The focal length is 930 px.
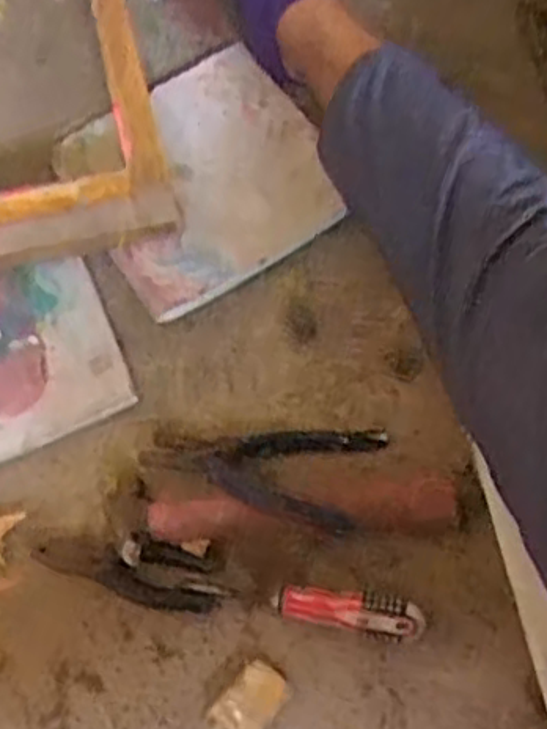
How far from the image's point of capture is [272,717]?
25.19 inches

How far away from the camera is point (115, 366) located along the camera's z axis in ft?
2.511

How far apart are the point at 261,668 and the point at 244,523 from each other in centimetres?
10.5

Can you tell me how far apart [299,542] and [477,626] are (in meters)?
0.141

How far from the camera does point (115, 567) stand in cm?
68.3

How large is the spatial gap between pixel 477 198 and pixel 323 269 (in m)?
0.145

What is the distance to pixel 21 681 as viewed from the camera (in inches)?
26.13

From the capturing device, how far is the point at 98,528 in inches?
27.89

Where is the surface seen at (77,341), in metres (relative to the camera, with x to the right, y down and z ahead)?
(-0.165, -0.019, 0.780)

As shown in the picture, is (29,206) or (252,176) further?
(252,176)

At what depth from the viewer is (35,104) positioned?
98.3 centimetres

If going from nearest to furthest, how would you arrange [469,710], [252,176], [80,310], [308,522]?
[469,710] → [308,522] → [80,310] → [252,176]

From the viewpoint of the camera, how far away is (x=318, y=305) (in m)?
0.804

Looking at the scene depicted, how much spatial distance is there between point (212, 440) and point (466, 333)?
217 mm

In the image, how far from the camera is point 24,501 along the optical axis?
71.6cm

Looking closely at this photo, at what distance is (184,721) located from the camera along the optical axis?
64.6cm

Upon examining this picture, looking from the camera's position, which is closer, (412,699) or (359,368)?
(412,699)

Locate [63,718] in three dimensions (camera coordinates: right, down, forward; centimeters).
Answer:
(-15.0, 25.3, 64.9)

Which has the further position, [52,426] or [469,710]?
[52,426]

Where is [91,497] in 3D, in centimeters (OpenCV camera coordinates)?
(-14.2, 10.4, 71.8)

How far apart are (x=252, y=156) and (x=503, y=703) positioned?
0.535m

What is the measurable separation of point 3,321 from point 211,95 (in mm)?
290

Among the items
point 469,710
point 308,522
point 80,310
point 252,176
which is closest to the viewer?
point 469,710
